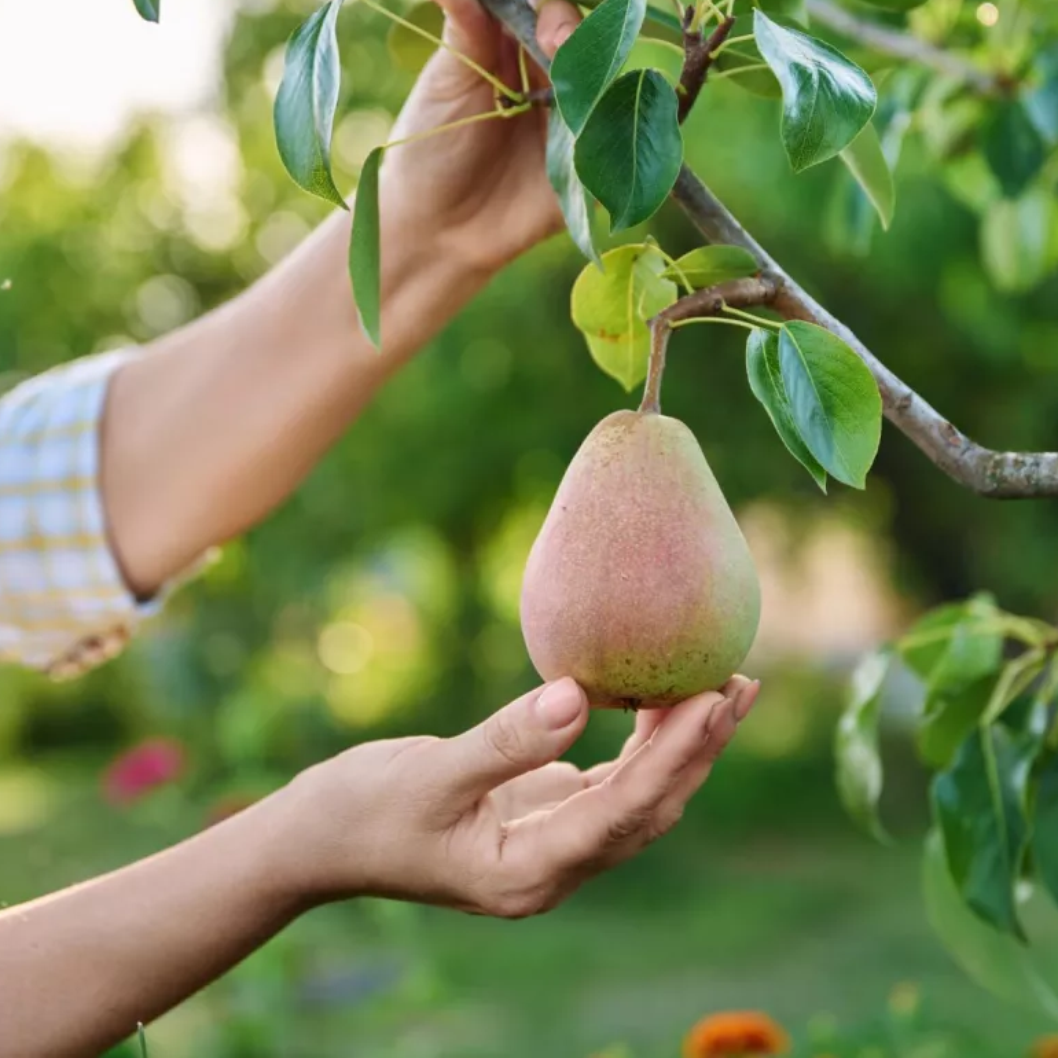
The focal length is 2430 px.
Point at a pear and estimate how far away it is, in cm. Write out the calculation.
Position in the image: (639, 569)
Opposite edges: (639, 411), (642, 706)
Apparent size = sqrt((642 - 639)^2 + (706 - 411)^2) = 295 px
Actual size ≈ 9.3 cm
Distance from the camera = focal length * actual size / apparent size = 2430 * 9.3 / 295 = 76.6 cm
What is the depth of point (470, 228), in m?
1.02
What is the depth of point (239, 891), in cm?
84.6
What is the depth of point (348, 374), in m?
1.06
